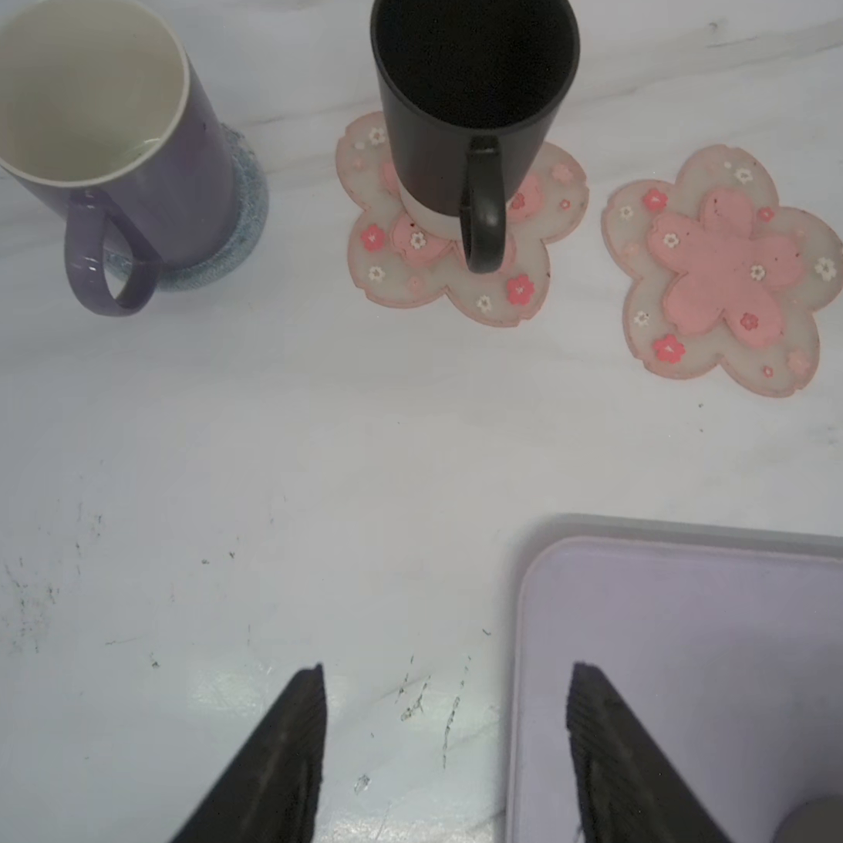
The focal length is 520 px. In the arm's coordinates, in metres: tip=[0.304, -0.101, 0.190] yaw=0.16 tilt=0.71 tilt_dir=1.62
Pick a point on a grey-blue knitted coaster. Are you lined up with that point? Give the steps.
Grey-blue knitted coaster: at (242, 226)
Going straight down, the gripper lands at: (420, 594)
Error right in the image: about -0.102 m
Error up in the image: about 0.188 m
Image right, in the arm's axes = (cos(yaw), sin(yaw)) = (cos(0.16), sin(0.16)) = (0.987, 0.159)
Image up, in the arm's axes = (-sin(yaw), cos(yaw)) = (-0.159, 0.987)
Move = error right * image right + error up * image up = -0.102 * (0.987, 0.159) + 0.188 * (-0.159, 0.987) = (-0.131, 0.169) m
Goal = tip + move = (0.304, -0.101) + (-0.131, 0.169) = (0.173, 0.068) m
Distance to move = sqrt((-0.131)^2 + 0.169^2) = 0.214 m
Lined up (within 0.02 m)? 0.214 >= 0.02, so no
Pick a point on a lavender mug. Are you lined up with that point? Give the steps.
Lavender mug: at (165, 170)
Going straight down, the gripper lands at: (420, 594)
Error right in the image: about -0.109 m
Error up in the image: about 0.165 m
Image right, in the arm's axes = (cos(yaw), sin(yaw)) = (cos(0.16), sin(0.16)) = (0.987, 0.159)
Image up, in the arm's axes = (-sin(yaw), cos(yaw)) = (-0.159, 0.987)
Move = error right * image right + error up * image up = -0.109 * (0.987, 0.159) + 0.165 * (-0.159, 0.987) = (-0.134, 0.146) m
Goal = tip + move = (0.304, -0.101) + (-0.134, 0.146) = (0.170, 0.045) m
Distance to move = sqrt((-0.134)^2 + 0.146^2) = 0.198 m
Lined up (within 0.02 m)? 0.198 >= 0.02, so no
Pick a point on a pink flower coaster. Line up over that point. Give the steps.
Pink flower coaster: at (382, 271)
Going straight down, the gripper lands at: (420, 594)
Error right in the image: about -0.023 m
Error up in the image: about 0.167 m
Image right, in the arm's axes = (cos(yaw), sin(yaw)) = (cos(0.16), sin(0.16)) = (0.987, 0.159)
Image up, in the arm's axes = (-sin(yaw), cos(yaw)) = (-0.159, 0.987)
Move = error right * image right + error up * image up = -0.023 * (0.987, 0.159) + 0.167 * (-0.159, 0.987) = (-0.049, 0.161) m
Goal = tip + move = (0.304, -0.101) + (-0.049, 0.161) = (0.255, 0.060) m
Distance to move = sqrt((-0.049)^2 + 0.161^2) = 0.168 m
Lined up already (within 0.02 m)? 0.168 >= 0.02, so no
